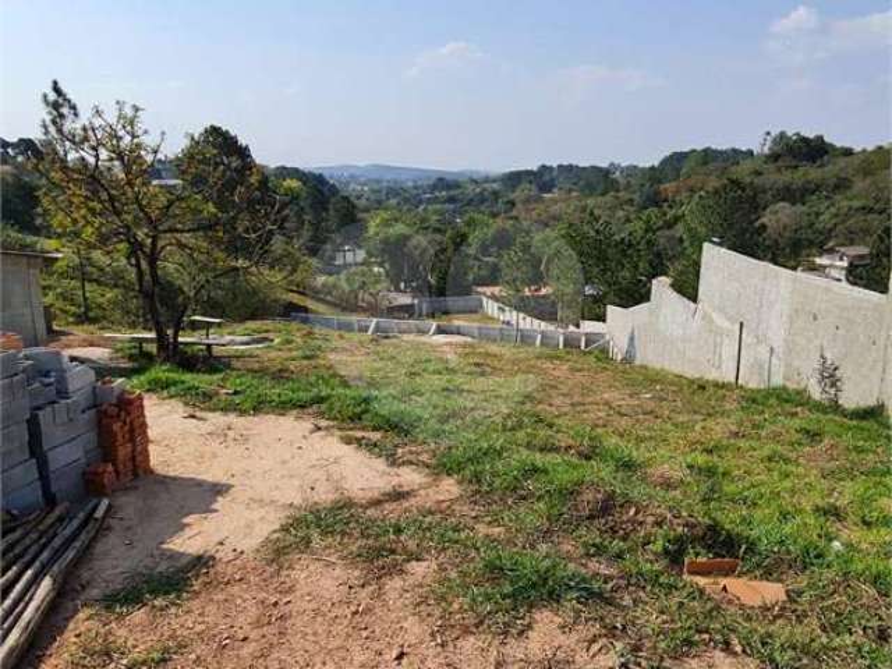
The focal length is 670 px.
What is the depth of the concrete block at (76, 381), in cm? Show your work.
Opposite edges: (56, 379), (96, 379)
Real span ≈ 24.1 cm
Apparent span = 96 - 56 = 40 px
Distance from the camera = focal length * real span / apparent span = 670 * 24.1 / 40 = 403.7 cm
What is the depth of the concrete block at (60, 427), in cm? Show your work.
Opposite edges: (32, 431), (96, 408)
Real span ≈ 38.3 cm
Apparent span = sqrt((96 - 32)^2 + (431 - 408)^2) = 68 px
Distance from the camera = focal length * real span / apparent span = 670 * 38.3 / 68 = 377.4 cm
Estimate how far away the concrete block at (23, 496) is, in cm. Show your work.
Opposite edges: (2, 507), (42, 492)
Real span ≈ 22.8 cm
Apparent span = sqrt((42 - 2)^2 + (507 - 492)^2) = 43 px
Distance from the camera = focal length * real span / apparent span = 670 * 22.8 / 43 = 355.3 cm
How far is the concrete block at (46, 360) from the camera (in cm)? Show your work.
Opposite edges: (24, 358), (69, 361)
Real span ≈ 27.4 cm
Apparent span = sqrt((69 - 24)^2 + (361 - 358)^2) = 45 px
Distance from the camera = focal length * real span / apparent span = 670 * 27.4 / 45 = 408.0 cm
